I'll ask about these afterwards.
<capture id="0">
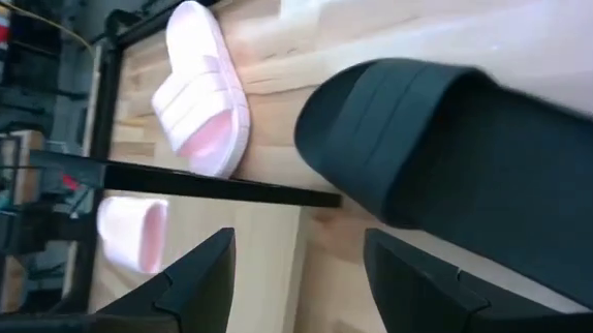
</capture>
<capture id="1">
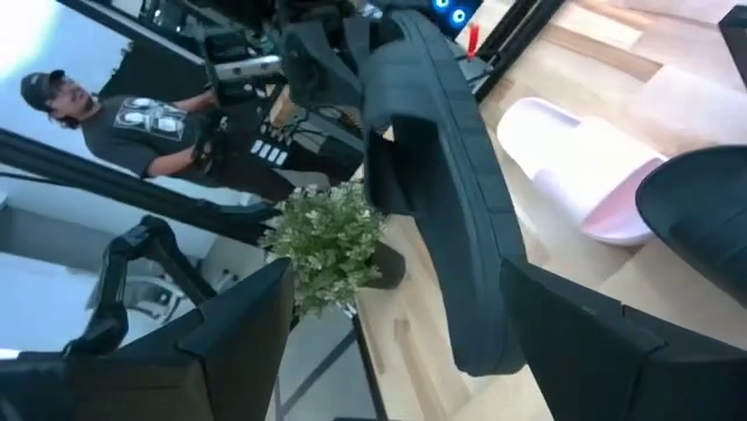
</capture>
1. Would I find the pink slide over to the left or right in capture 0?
Left.
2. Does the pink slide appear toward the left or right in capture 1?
Right.
